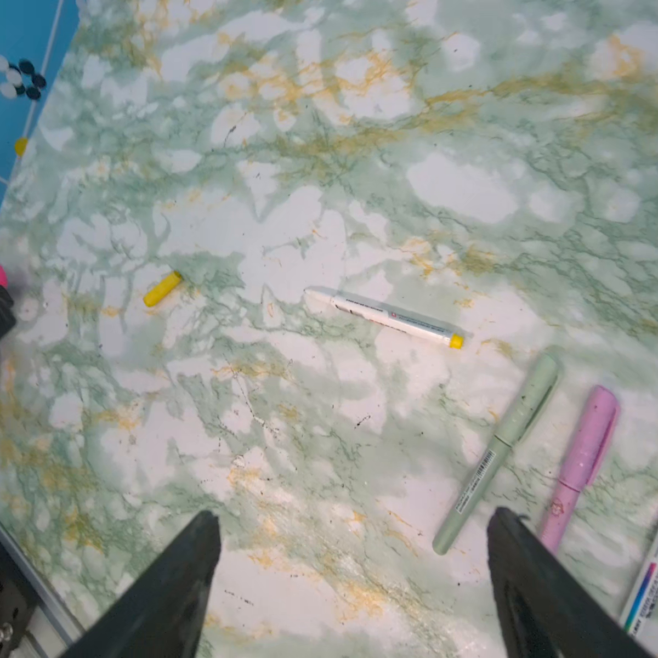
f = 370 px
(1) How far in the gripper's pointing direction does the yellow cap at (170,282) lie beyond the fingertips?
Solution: 0.258 metres.
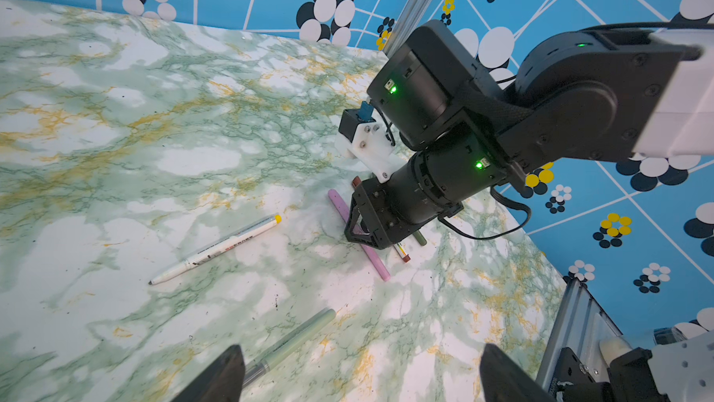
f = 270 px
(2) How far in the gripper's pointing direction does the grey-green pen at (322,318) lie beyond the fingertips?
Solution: 0.134 metres.
